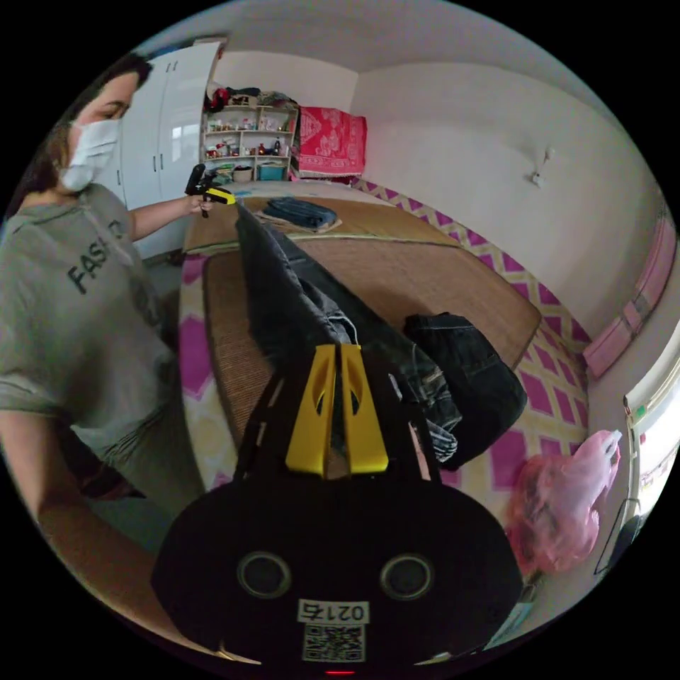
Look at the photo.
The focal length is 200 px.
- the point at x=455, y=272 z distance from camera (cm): 124.9
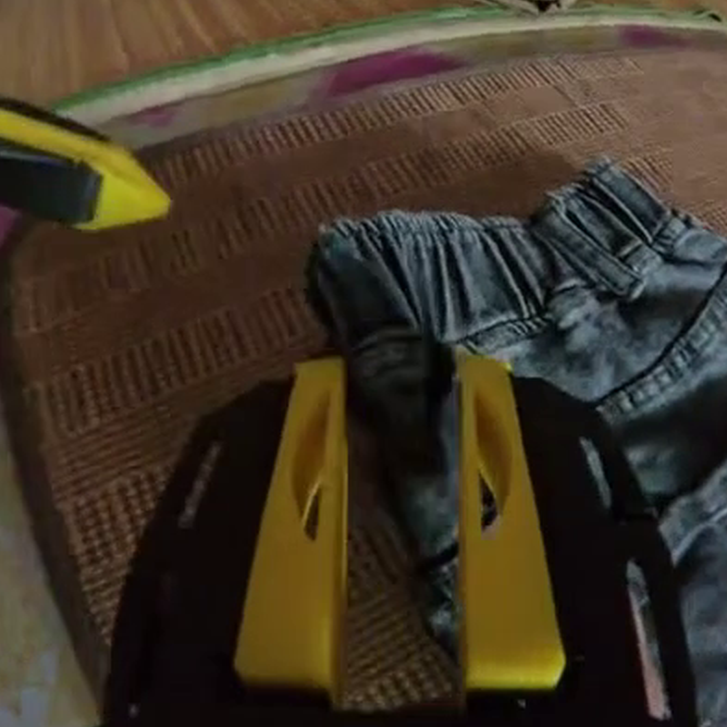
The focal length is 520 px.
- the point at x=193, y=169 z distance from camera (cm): 38.9
